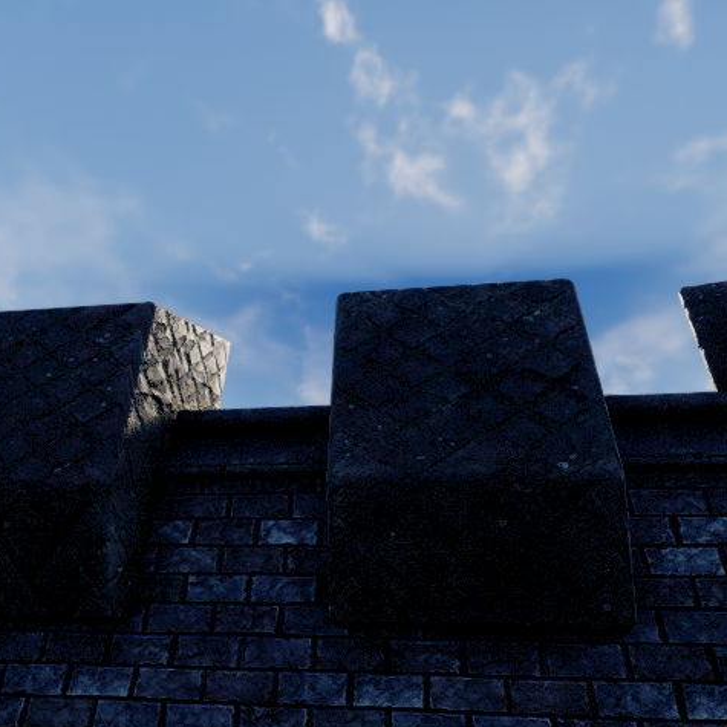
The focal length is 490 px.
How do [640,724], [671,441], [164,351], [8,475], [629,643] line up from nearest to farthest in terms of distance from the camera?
[640,724] < [629,643] < [8,475] < [671,441] < [164,351]

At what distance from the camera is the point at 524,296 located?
110 inches

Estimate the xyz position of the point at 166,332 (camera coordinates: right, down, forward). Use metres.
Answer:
(-1.28, -0.19, 3.14)

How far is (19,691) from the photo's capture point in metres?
2.40

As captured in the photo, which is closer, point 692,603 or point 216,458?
point 692,603

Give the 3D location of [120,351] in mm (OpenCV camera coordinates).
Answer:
(-1432, -63, 2845)

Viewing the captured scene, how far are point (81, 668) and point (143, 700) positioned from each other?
39cm

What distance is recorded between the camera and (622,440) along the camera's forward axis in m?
2.80

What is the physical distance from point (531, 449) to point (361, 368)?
3.11 feet

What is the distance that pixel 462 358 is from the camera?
262 cm

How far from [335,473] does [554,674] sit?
4.56 ft

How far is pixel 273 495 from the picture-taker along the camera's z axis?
2835 mm

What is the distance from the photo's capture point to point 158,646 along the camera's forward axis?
2.46m

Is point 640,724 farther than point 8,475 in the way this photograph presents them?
No

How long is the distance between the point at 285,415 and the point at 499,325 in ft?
4.65

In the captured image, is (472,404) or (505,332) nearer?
(472,404)

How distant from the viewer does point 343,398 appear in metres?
2.56

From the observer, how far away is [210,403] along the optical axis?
12.4 feet

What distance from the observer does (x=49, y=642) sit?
99.1 inches

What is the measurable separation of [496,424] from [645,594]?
3.66 feet

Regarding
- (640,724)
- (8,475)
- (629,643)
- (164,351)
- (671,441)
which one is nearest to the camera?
(640,724)

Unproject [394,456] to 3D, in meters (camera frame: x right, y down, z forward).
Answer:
(0.15, 0.46, 2.36)

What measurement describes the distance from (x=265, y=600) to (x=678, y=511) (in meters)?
2.23
